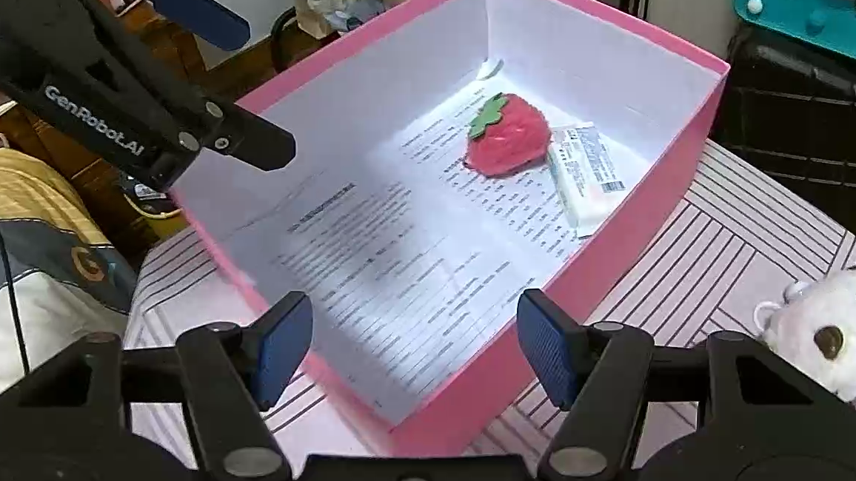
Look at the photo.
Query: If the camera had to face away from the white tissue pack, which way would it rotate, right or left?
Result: left
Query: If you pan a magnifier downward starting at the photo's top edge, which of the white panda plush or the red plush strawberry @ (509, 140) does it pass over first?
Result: the red plush strawberry
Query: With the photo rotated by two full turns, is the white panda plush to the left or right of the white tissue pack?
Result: right
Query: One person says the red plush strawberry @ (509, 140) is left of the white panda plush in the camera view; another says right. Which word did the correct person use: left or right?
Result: left
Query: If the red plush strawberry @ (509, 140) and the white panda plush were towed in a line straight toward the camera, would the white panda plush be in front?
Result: yes
